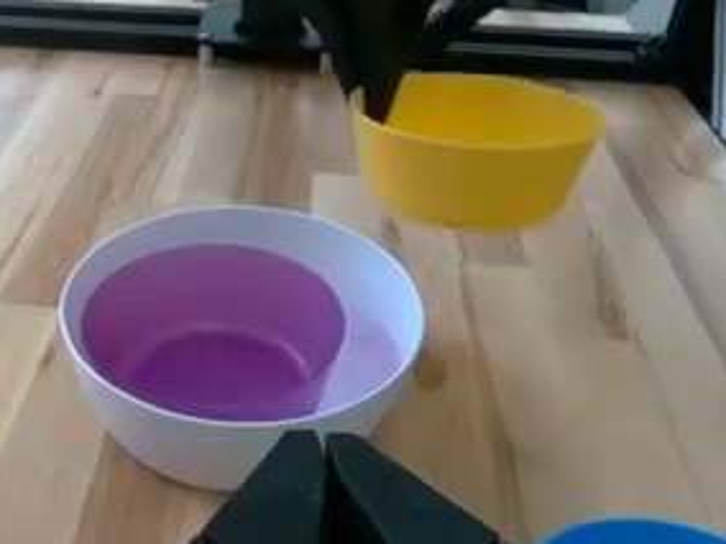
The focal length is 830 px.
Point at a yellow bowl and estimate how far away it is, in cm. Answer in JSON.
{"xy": [479, 149], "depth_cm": 36.7}
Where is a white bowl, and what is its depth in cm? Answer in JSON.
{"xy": [205, 453], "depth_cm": 33.6}
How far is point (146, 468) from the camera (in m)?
0.380
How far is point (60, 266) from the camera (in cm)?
50.4
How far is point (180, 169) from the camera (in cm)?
60.3
